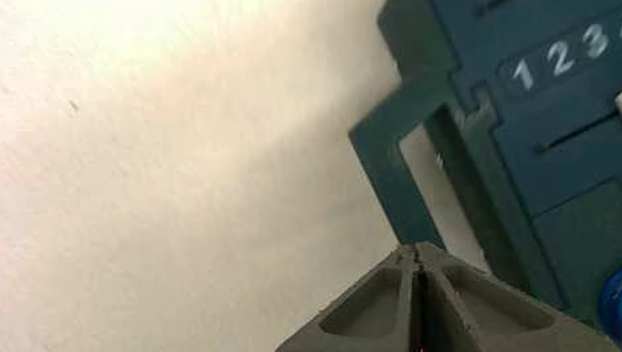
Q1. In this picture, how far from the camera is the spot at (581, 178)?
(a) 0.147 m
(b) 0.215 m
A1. (b) 0.215 m

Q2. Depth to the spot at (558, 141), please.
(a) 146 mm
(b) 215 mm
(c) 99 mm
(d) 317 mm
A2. (b) 215 mm

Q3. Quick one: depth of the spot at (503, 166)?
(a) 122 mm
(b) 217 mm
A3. (b) 217 mm

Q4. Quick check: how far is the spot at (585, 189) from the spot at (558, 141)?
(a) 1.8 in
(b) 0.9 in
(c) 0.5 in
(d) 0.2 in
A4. (b) 0.9 in

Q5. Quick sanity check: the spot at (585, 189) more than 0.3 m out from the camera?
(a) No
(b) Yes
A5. (a) No

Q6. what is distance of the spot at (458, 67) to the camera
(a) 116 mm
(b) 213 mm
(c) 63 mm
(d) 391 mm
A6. (b) 213 mm

